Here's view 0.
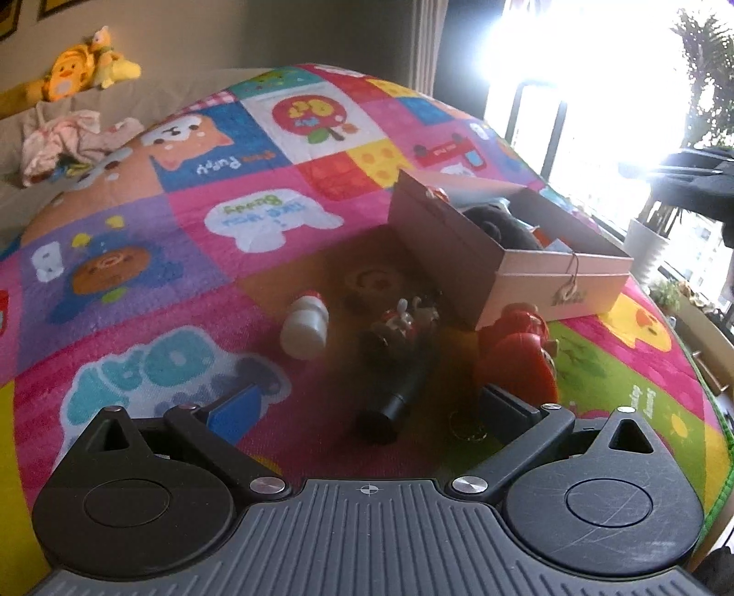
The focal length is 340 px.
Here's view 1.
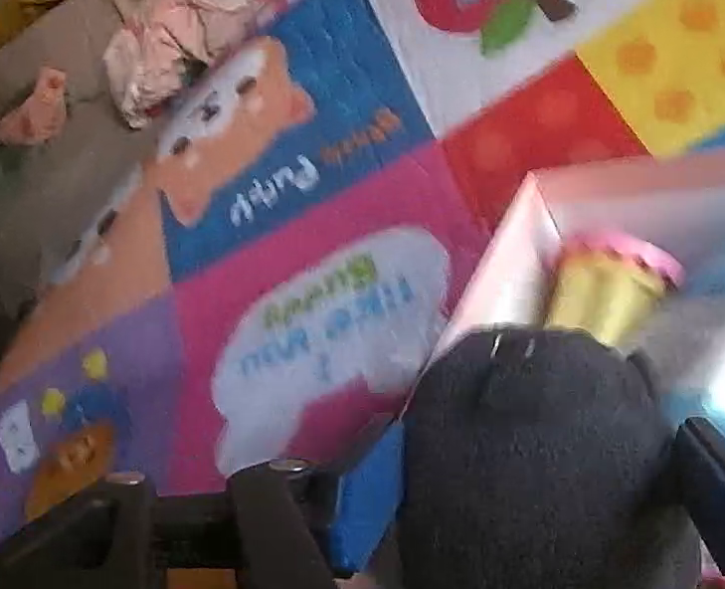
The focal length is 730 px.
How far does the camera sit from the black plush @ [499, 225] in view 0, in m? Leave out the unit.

0.260

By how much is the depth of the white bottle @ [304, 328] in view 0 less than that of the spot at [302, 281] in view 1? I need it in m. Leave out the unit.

0.244

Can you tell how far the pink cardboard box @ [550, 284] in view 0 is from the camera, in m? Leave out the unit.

0.252

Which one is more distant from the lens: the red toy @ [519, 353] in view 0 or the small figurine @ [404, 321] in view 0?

small figurine

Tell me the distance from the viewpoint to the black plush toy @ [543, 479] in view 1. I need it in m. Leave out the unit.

0.135

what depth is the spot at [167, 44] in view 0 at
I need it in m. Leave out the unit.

0.929

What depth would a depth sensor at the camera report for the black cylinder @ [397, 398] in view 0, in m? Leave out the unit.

0.168

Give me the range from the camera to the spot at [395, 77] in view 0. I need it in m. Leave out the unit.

1.001

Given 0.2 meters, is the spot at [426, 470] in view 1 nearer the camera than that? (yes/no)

Yes.

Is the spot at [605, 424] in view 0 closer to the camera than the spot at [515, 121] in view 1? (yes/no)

Yes.

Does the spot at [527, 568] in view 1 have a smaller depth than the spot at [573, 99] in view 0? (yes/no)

Yes.

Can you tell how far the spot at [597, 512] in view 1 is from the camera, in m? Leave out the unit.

0.129

